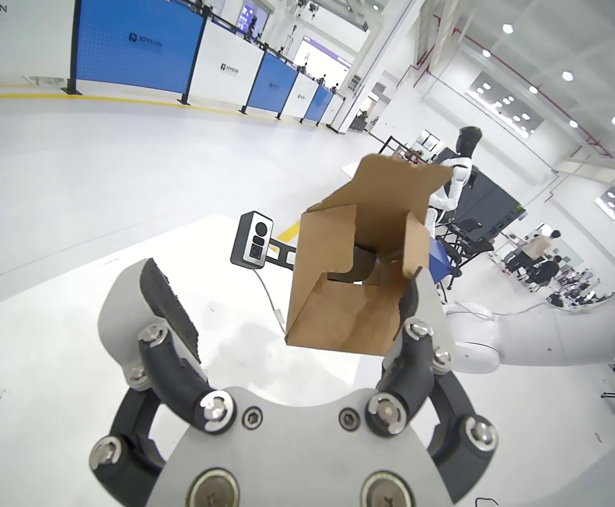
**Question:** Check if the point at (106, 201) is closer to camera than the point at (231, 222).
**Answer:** no

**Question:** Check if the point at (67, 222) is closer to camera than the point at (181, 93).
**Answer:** yes

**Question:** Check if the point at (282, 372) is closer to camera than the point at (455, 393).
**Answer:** no

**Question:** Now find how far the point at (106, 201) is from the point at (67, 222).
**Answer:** 28.5 cm

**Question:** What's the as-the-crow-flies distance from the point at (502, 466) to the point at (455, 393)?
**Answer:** 258.0 cm

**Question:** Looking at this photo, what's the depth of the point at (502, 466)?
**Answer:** 152.8 cm

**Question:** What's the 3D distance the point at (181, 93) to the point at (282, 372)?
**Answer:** 393.6 cm

